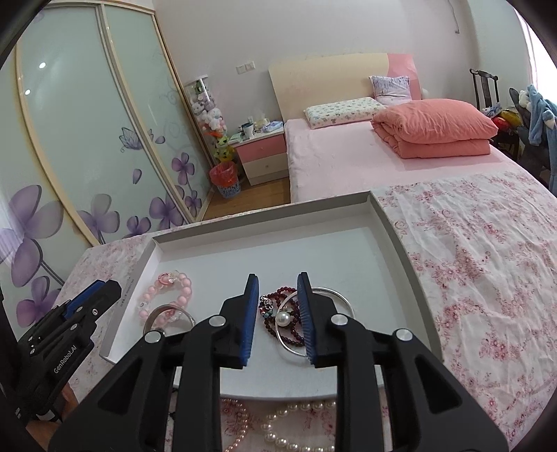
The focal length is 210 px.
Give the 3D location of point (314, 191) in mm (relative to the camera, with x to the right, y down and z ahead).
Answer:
(155, -148, 901)

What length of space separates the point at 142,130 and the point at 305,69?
1.462m

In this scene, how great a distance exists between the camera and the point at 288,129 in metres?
1.680

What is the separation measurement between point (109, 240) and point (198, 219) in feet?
3.095

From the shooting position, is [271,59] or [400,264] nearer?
[400,264]

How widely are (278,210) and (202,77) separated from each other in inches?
77.79

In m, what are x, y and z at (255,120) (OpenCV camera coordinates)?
(-0.225, -1.043, 1.935)

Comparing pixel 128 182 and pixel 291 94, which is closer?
pixel 128 182

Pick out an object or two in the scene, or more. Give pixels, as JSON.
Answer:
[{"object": "dark red bead bracelet", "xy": [279, 306]}, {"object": "white pearl necklace", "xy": [285, 428]}]

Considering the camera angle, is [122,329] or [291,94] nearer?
[122,329]

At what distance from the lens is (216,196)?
2098 mm

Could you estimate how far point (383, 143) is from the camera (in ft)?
3.530

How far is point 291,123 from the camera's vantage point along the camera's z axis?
175.8cm

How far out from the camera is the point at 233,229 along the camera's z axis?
0.280 meters

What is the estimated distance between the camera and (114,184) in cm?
94.7

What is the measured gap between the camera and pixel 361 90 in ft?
5.328

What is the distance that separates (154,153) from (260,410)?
5.245 feet

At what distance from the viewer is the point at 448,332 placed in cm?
12.1
